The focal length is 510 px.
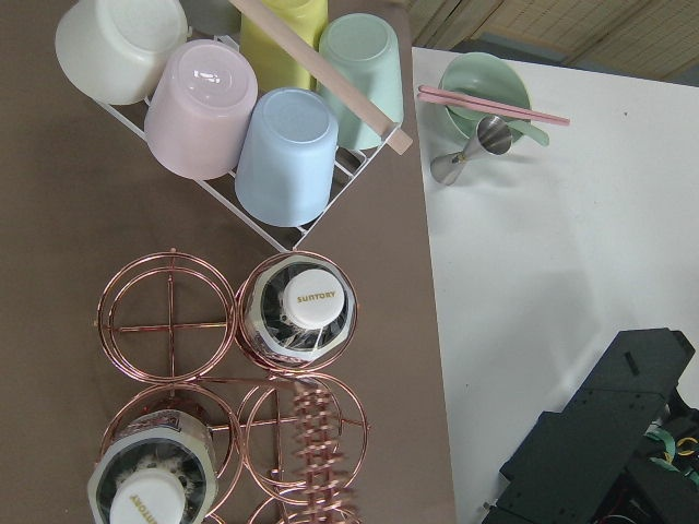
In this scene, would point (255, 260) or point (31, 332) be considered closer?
point (31, 332)

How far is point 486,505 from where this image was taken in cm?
59.6

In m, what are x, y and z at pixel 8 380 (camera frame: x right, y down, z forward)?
(-0.265, 0.090, 0.393)

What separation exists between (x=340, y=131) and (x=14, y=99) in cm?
28.1

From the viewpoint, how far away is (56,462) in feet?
1.289

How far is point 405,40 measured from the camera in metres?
0.567

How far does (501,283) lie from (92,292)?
48.6cm

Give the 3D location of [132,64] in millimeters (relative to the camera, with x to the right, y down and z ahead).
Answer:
(-141, -130, 328)

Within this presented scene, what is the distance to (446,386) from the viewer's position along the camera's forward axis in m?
0.620

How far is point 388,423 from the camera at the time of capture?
0.484 m

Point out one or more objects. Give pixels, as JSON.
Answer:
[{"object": "cup rack", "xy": [247, 217]}]

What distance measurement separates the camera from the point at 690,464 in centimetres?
63.5

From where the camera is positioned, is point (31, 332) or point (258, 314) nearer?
point (258, 314)

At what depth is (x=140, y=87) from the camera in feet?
1.177

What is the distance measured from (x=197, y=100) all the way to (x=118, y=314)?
208 millimetres

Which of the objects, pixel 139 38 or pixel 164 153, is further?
pixel 164 153

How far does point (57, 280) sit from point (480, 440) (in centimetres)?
49.1

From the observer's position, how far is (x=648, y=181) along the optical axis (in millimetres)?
798
